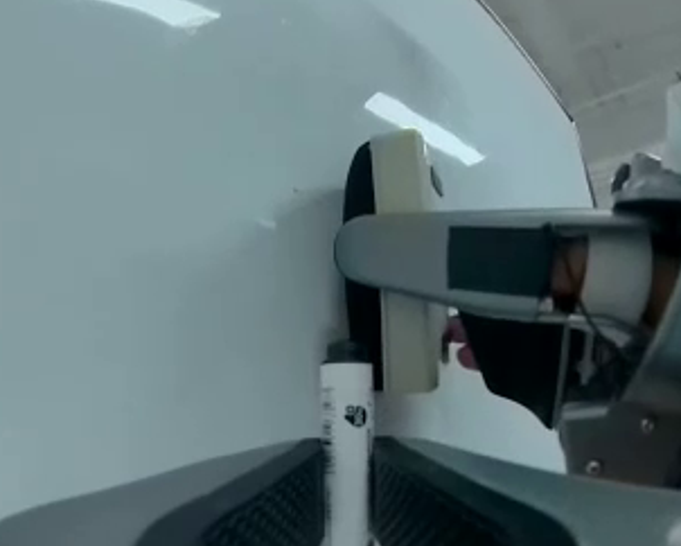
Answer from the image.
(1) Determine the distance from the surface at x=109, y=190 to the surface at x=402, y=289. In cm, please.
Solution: roughly 10.9 centimeters
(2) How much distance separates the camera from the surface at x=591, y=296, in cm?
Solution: The depth is 8.6 centimeters.
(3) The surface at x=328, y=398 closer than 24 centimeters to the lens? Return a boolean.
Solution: True
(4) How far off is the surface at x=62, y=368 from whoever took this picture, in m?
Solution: That's 0.087 meters.
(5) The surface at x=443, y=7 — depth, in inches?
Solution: The depth is 12.6 inches.
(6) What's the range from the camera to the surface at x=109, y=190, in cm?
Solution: Estimated at 10.3 centimeters.
